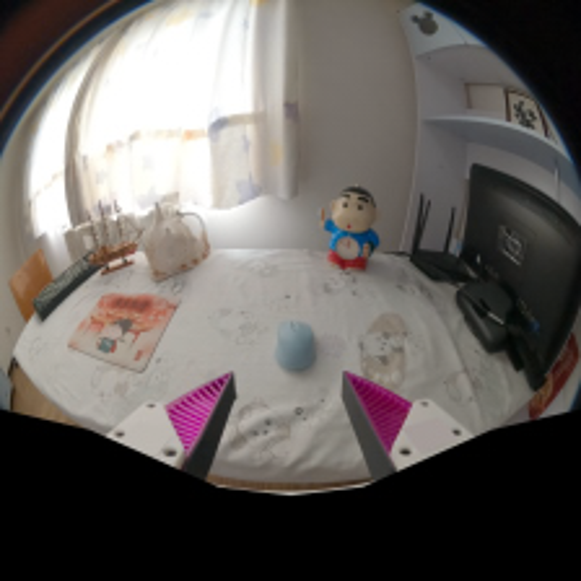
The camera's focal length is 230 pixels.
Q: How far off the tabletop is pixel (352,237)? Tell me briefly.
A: Its height is 9.7 cm.
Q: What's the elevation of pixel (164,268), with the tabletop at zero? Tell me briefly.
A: It's 3.1 cm up.
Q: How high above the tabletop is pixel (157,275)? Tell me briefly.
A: It's 1.5 cm up.
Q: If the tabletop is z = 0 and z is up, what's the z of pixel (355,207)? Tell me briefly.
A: It's 17.5 cm up.
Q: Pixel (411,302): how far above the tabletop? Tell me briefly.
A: Its height is 0.0 cm.
